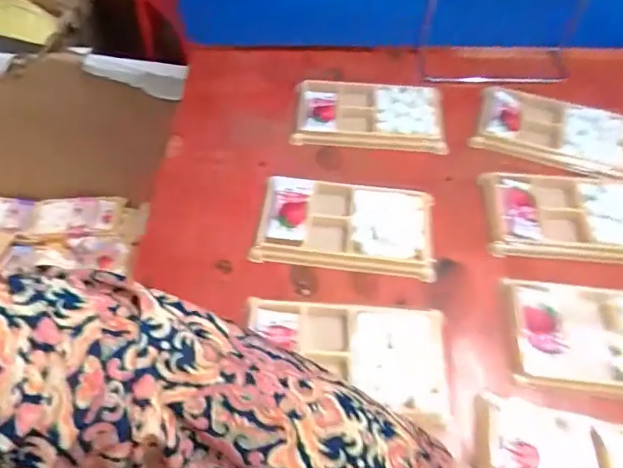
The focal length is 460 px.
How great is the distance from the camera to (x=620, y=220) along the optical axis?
1.201ft

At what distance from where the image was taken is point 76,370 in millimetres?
136

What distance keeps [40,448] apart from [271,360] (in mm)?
75

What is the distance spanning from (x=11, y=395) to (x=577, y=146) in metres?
0.446

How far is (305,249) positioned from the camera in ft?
1.132

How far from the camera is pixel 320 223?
36.7 cm

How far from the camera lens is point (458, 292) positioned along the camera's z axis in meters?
0.336

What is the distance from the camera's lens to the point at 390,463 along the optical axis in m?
0.161

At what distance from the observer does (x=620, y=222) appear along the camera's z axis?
0.365m

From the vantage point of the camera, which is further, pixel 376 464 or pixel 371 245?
pixel 371 245

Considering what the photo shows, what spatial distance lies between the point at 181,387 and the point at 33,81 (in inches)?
24.68

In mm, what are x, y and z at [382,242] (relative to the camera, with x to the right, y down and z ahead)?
(53, 7, 344)

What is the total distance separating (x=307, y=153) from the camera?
412 mm

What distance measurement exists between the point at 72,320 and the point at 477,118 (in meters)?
0.392

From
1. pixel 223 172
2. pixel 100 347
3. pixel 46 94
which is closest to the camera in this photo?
pixel 100 347

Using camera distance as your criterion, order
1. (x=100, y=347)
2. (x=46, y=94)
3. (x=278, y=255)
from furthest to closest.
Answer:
(x=46, y=94)
(x=278, y=255)
(x=100, y=347)

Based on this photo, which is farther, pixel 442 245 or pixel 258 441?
pixel 442 245

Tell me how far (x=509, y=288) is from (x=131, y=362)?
0.272 metres

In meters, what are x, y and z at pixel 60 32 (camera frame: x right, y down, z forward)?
(-0.676, -0.544, 1.234)

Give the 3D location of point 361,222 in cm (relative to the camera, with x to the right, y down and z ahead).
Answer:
(3.9, -0.9, 35.7)

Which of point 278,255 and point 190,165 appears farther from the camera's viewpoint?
point 190,165

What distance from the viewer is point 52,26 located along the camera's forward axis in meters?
1.313

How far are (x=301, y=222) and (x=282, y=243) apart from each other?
0.023 metres
